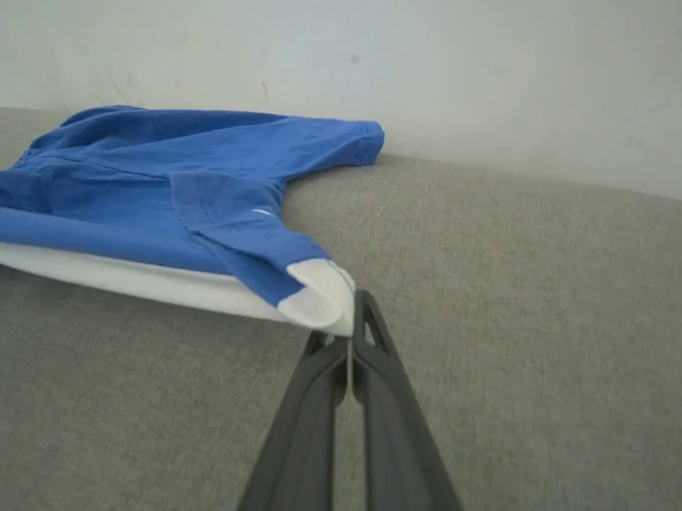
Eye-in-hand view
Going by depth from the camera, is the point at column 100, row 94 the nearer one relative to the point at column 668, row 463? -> Nope.
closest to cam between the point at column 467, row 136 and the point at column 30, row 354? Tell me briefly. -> Closer: the point at column 30, row 354
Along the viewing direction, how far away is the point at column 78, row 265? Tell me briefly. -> 0.151m, roughly.
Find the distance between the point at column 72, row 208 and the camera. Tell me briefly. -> Approximately 0.244m.
